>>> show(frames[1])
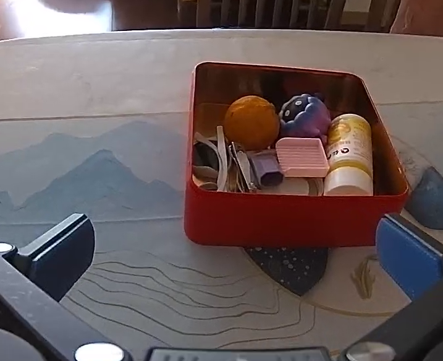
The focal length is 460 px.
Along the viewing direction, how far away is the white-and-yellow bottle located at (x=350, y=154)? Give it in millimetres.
399 mm
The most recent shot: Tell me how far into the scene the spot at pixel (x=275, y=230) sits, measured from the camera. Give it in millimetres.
373 mm
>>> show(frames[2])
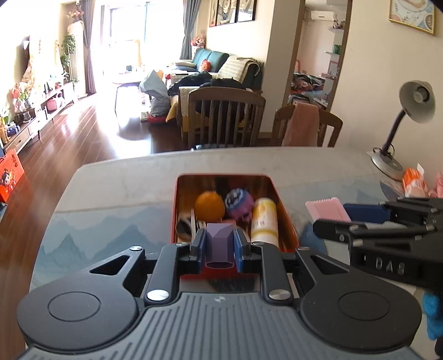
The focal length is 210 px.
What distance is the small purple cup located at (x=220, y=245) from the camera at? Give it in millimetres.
128 mm
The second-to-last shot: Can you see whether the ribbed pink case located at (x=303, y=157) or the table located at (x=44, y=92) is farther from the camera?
the table
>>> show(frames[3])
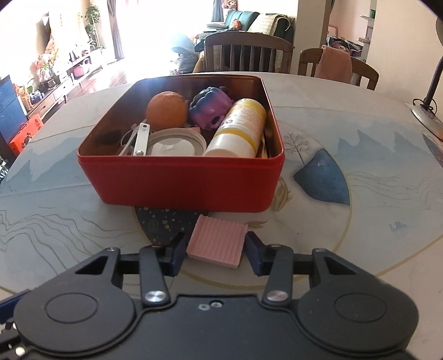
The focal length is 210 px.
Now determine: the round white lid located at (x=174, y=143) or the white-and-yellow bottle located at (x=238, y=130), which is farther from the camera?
the round white lid
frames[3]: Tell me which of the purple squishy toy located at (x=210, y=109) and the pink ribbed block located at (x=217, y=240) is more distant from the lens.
the purple squishy toy
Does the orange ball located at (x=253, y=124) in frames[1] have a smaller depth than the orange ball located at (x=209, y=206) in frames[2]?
no
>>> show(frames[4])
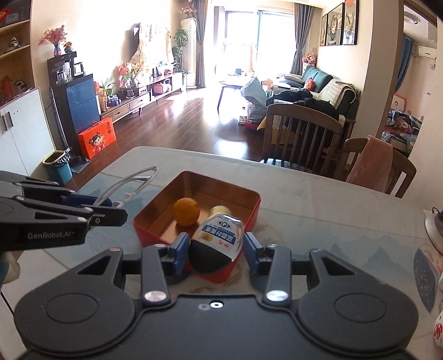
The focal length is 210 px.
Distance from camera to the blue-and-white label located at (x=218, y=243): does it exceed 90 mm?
yes
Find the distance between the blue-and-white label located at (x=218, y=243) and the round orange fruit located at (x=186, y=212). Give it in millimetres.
238 mm
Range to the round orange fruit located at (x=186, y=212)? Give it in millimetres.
376 mm
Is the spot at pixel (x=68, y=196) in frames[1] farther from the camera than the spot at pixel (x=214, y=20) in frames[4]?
no
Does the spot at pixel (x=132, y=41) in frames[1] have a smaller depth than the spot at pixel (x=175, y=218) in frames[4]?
no
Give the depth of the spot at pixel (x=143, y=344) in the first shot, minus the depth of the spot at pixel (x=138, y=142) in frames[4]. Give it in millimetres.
-1982 mm
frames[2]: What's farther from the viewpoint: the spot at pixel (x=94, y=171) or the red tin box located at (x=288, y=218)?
the spot at pixel (x=94, y=171)
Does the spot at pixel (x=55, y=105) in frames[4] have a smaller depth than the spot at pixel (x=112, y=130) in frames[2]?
yes
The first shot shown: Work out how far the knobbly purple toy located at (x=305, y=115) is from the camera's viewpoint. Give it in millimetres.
434 mm
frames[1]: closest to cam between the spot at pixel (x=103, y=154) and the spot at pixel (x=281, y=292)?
the spot at pixel (x=281, y=292)
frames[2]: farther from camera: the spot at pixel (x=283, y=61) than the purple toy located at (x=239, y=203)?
yes
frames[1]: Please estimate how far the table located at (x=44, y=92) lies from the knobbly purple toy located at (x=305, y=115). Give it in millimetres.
297 mm
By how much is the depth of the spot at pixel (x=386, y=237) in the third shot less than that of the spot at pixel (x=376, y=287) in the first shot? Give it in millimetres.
205 mm
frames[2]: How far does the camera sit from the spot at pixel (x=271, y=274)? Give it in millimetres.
73 mm
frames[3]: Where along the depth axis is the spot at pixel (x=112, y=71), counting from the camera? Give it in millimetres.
2996 mm
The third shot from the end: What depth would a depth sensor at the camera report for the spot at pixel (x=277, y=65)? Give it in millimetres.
1809 mm
